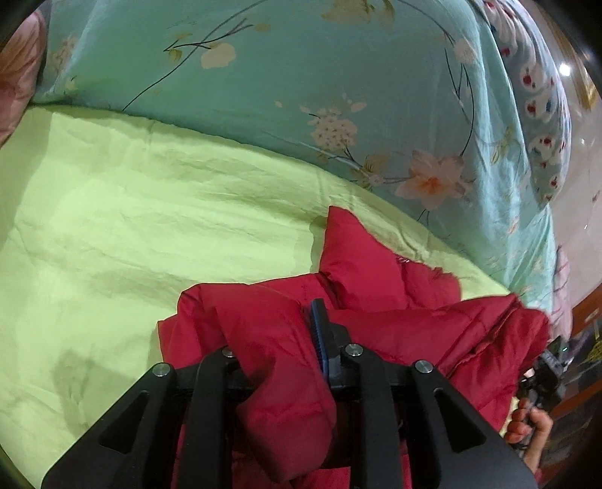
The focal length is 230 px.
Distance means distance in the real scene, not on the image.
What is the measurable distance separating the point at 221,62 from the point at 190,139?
0.089 m

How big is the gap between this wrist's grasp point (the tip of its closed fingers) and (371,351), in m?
0.061

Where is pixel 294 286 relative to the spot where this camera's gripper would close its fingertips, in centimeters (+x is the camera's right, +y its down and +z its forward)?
(0.4, 0.1, 7.3)

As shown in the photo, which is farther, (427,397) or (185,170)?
(185,170)

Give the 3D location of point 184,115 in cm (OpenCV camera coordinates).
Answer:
(-11.1, -13.8, 19.9)

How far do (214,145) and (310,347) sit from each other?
214 mm

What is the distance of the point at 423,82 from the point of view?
0.504 ft

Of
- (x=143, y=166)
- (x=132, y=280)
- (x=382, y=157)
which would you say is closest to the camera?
(x=132, y=280)

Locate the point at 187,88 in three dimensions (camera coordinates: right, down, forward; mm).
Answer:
(-100, -155, 174)

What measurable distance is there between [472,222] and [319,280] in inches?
11.69

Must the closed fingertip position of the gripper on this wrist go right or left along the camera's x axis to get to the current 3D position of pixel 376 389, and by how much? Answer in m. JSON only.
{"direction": "right", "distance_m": 0.027}

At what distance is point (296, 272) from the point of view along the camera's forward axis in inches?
9.04

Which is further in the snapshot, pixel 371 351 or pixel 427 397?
pixel 371 351

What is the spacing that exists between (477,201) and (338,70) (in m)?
0.270

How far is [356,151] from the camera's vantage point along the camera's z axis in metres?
0.237

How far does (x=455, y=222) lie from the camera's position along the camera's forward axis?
0.310m

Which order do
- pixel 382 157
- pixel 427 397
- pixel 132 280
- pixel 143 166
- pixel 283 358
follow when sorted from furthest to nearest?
pixel 382 157 → pixel 143 166 → pixel 132 280 → pixel 283 358 → pixel 427 397

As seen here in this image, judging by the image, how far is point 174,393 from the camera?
6.0 cm

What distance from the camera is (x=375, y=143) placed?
0.224 metres

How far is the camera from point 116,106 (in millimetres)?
173

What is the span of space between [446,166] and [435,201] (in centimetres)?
6.6

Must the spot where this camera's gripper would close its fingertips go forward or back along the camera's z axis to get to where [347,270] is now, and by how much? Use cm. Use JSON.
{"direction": "forward", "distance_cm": 8.0}

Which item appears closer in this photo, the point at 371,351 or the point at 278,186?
the point at 371,351

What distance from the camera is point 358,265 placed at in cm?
21.4

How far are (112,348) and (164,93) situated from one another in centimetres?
23.9

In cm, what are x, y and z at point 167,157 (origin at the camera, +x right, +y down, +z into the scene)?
(-12.3, -8.9, 20.0)

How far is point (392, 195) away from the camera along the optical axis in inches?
11.35
